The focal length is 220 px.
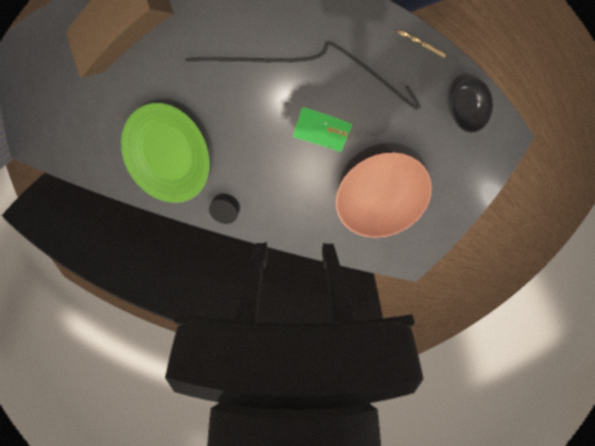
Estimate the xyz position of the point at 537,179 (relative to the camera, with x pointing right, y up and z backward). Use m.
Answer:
(2.107, 0.383, -1.020)

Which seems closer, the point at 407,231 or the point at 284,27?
the point at 284,27

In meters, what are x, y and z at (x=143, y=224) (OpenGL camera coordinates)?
(-0.561, -0.006, -0.651)

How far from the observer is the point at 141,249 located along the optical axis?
1.915 ft

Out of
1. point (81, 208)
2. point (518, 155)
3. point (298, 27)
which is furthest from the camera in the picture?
point (81, 208)

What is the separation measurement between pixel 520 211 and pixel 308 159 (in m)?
2.26

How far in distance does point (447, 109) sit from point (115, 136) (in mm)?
657

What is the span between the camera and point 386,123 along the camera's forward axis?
0.31 metres

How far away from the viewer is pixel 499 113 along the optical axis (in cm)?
25.4

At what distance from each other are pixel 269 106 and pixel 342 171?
0.562 ft

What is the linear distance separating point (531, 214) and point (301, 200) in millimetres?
2503

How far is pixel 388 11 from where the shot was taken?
187 millimetres

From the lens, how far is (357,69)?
0.26 m

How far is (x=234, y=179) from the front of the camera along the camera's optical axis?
0.40m

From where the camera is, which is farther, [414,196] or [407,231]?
[407,231]

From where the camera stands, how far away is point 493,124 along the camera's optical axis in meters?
0.27

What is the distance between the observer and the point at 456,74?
23.3cm
